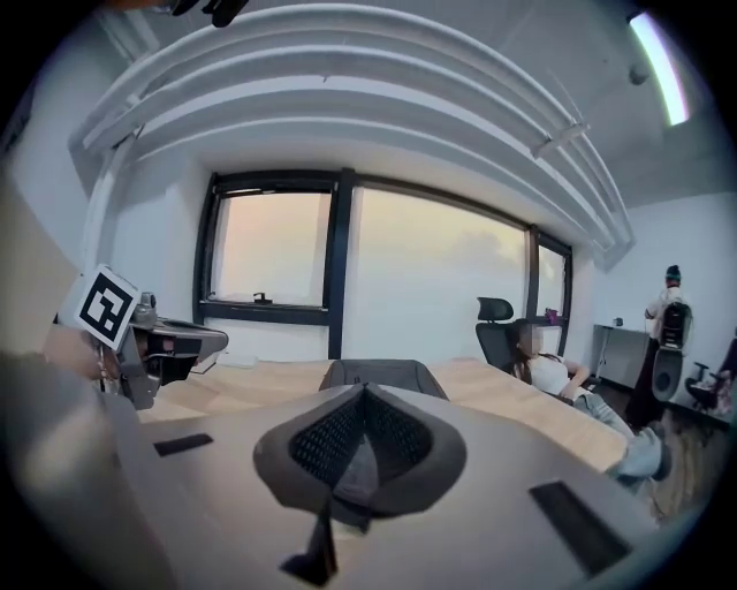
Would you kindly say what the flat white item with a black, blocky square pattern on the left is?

A printed square fiducial marker

What's the length of the vector from the office chair at (x=495, y=318) to pixel (x=457, y=239)? In metres, please. No need to be exact. Use a full sentence.

In the real scene, the office chair at (x=495, y=318) and pixel (x=457, y=239) are separated by 0.61 meters, point to point.

Is the separation between the pale wooden worktop at (x=507, y=396) and the camera under 0.9 meters?

yes

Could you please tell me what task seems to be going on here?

No clear handling task is under way; the gripper seems to be held near a table with nothing plainly in its grasp.

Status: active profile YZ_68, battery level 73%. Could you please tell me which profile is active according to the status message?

The active profile is YZ_68.

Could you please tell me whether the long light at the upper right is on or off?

The long light at the upper right is on.

How much more remote from the camera is pixel (x=457, y=239) than pixel (x=214, y=307)? In metres, please. No need to be exact. Use a full sentence.

The front-to-back separation from pixel (x=214, y=307) back to pixel (x=457, y=239) is 0.25 meters.

